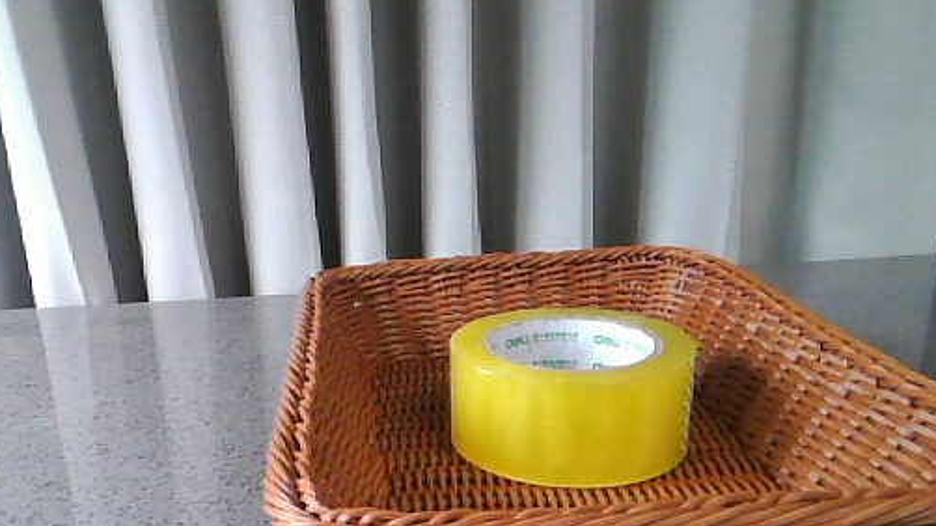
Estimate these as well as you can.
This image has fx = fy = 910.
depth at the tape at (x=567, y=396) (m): 0.38
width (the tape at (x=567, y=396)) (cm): 11
